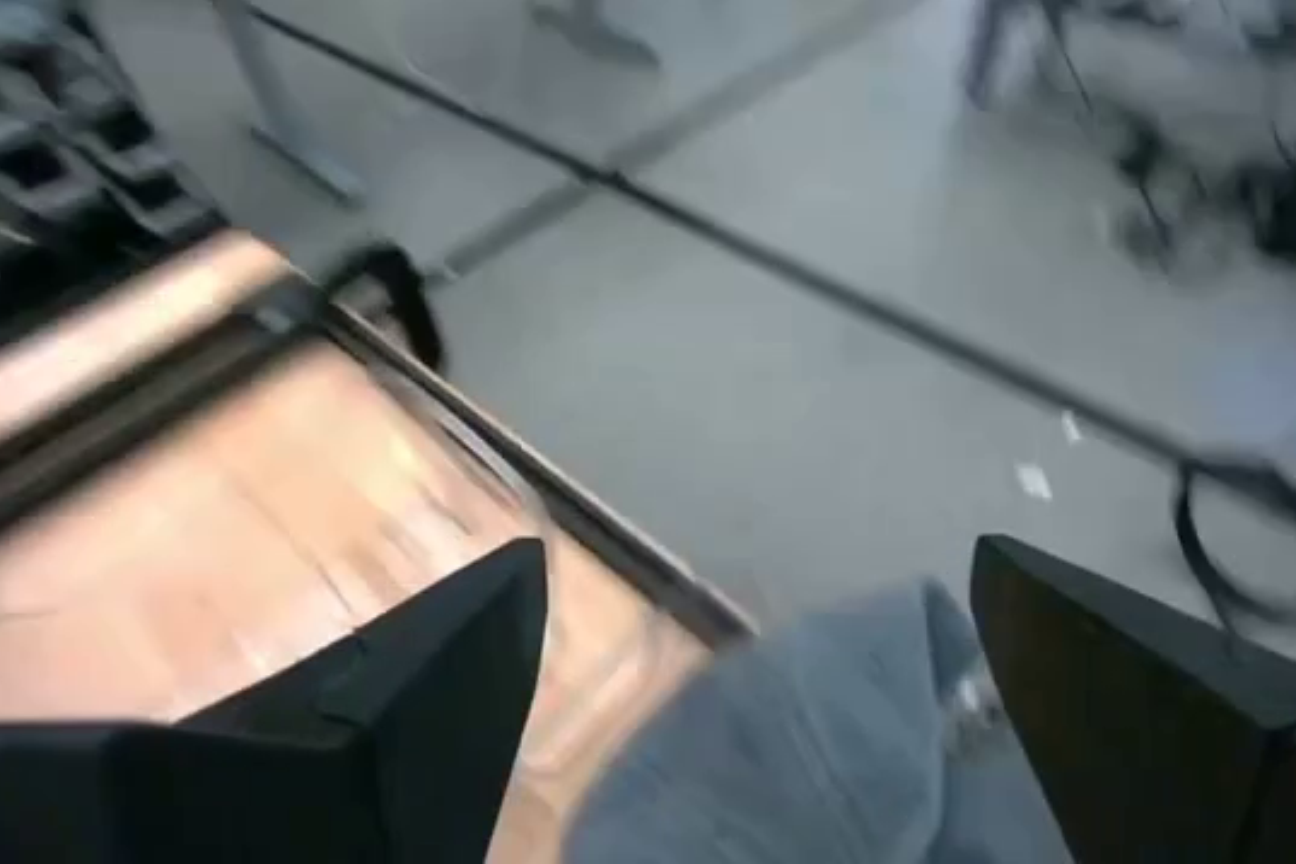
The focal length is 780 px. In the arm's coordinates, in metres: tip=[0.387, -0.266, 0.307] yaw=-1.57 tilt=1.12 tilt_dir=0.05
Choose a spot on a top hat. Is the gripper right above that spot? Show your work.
Top hat: pixel (797, 717)
Where the gripper would land: below the picture
Error right in the picture ~ 0.013 m
Error up in the picture ~ 0.040 m
Picture right, in the arm's axes = (cos(yaw), sin(yaw)) = (cos(-1.57), sin(-1.57)) = (0.001, -1.000)
Picture up, in the arm's axes = (-sin(yaw), cos(yaw)) = (1.000, 0.001)
Move = error right * picture right + error up * picture up = 0.013 * (0.001, -1.000) + 0.040 * (1.000, 0.001) = (0.040, -0.013) m
Target = tip + move = (0.387, -0.266) + (0.040, -0.013) = (0.427, -0.279) m
Distance to move = sqrt(0.040**2 + (-0.013)**2) = 0.042 m
Lined up (within 0.02 m)? 0.042 >= 0.02, so no
